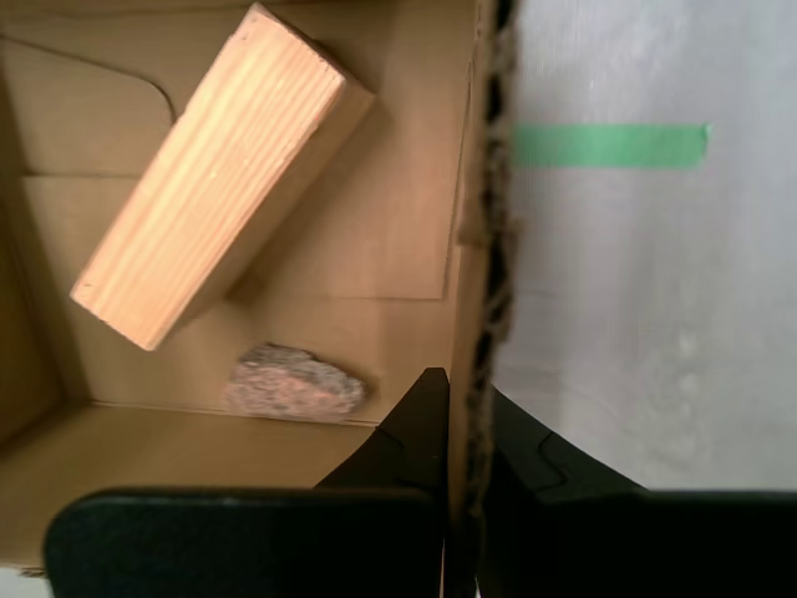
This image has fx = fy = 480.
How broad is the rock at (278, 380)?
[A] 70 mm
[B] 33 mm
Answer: B
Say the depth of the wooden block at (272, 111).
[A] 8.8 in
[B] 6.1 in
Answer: B
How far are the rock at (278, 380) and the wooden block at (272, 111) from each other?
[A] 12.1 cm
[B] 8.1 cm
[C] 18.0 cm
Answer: A
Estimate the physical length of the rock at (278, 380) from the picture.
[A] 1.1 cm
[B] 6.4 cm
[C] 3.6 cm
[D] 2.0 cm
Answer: B
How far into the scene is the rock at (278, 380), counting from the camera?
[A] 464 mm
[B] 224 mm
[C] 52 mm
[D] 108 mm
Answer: B
